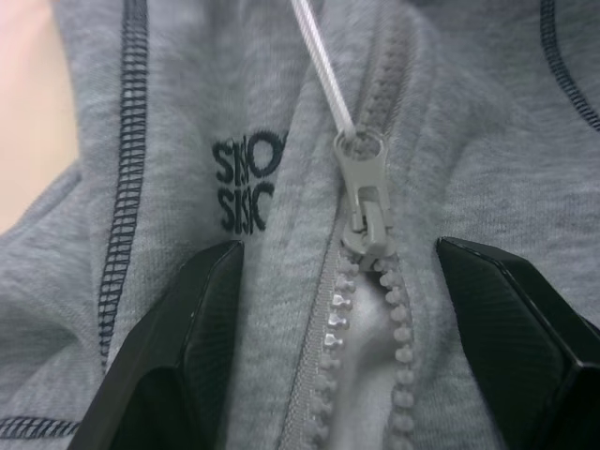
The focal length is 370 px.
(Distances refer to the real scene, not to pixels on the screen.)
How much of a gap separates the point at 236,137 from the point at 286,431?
7.1 cm

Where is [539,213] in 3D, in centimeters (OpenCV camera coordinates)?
(6.8, -0.4, 10.4)

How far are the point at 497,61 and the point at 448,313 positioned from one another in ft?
0.29

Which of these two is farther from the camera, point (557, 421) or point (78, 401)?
point (78, 401)

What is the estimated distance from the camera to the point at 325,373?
75 millimetres

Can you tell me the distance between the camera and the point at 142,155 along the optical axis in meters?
0.08

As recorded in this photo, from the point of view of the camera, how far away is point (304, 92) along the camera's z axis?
3.75 inches

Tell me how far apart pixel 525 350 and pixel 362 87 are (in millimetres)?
69

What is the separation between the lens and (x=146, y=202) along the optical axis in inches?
3.14

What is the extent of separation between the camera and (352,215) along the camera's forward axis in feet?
0.28

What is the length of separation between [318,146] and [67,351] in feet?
0.26

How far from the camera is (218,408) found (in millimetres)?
75

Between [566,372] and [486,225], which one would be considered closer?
[566,372]

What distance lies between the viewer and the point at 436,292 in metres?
0.09

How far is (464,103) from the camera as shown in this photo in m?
0.11

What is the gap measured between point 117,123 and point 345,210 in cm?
5.6

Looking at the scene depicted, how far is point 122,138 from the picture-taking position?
8.3 centimetres

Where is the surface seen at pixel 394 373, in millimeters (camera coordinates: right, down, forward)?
(21, 32, 80)

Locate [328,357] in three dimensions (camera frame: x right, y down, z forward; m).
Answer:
(0.006, 0.027, 0.076)

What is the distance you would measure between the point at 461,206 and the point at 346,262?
1.73 inches

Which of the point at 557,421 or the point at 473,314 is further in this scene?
the point at 473,314
